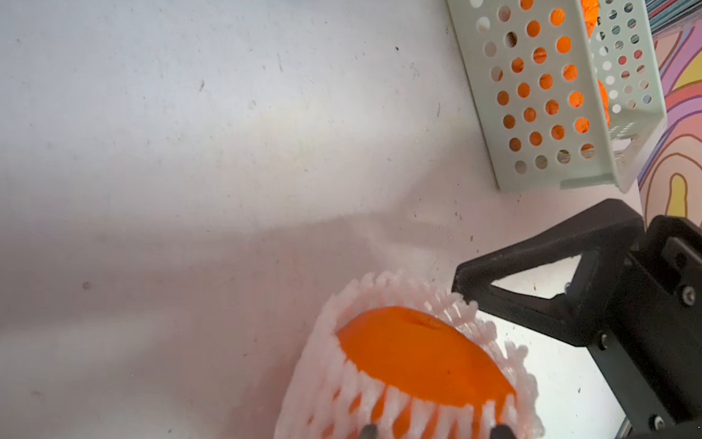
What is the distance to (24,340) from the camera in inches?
4.49

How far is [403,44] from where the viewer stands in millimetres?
222

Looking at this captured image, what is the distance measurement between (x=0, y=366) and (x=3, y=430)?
13 mm

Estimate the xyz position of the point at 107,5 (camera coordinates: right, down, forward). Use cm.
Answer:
(-6.7, -5.8, 13.3)

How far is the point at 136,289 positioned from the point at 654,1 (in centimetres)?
64.3

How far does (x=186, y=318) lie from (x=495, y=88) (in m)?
0.21

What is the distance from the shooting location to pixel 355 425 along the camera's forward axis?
0.11m

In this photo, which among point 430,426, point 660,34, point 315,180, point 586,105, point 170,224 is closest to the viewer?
point 430,426

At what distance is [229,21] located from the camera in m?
0.16

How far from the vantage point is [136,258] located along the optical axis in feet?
0.43

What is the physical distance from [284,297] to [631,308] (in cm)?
14.7

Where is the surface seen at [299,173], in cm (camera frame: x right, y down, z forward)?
(-1.8, -1.7, 16.7)

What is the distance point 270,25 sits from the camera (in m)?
0.17

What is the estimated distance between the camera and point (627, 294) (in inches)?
6.18

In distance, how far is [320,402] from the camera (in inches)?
4.46

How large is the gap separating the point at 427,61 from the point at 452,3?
4.9cm

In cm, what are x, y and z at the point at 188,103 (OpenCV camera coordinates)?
(-5.0, -3.5, 14.4)

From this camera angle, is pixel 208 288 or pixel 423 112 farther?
pixel 423 112

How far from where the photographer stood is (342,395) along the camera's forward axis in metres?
0.11

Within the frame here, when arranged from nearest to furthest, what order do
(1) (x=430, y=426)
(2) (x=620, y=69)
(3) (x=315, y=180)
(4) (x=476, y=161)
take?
1. (1) (x=430, y=426)
2. (3) (x=315, y=180)
3. (4) (x=476, y=161)
4. (2) (x=620, y=69)

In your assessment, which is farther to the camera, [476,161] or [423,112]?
[476,161]

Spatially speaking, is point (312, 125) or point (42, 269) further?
point (312, 125)
